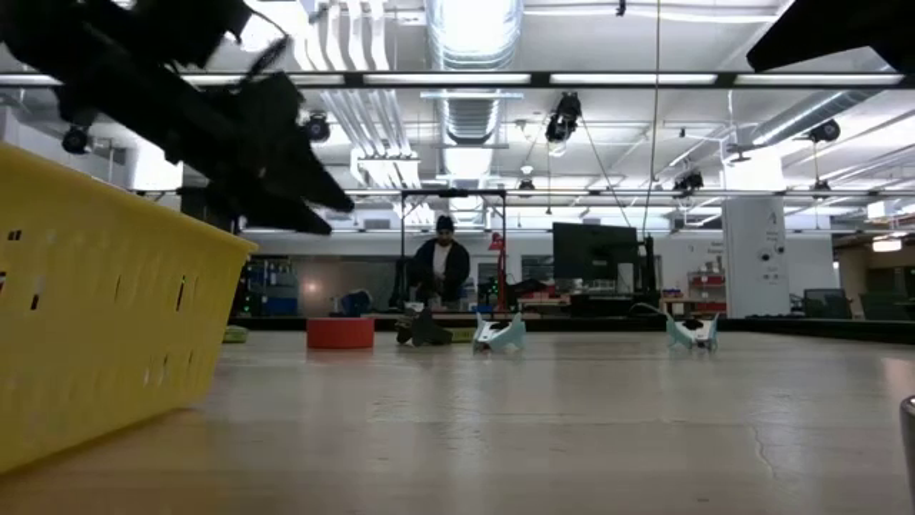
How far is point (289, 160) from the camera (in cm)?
36.2
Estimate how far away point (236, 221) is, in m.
0.451
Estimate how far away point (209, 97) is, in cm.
37.0
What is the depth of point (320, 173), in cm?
37.3
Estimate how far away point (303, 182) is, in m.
0.362
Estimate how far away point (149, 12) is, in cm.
34.1
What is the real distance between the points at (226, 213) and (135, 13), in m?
0.172
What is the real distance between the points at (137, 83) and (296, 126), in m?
0.120
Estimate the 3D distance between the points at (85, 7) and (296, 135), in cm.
17.0
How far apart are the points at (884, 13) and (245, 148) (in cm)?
37.6
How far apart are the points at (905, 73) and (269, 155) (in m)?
0.434
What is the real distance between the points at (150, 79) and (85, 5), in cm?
6.5
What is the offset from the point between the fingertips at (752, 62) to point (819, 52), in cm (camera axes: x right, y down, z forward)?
3.1, 0.0, -1.3
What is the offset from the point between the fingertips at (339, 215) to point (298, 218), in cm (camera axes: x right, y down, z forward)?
-4.4, 0.1, 1.9
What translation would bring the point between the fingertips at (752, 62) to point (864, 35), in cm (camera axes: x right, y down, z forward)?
4.6, -0.5, -2.6
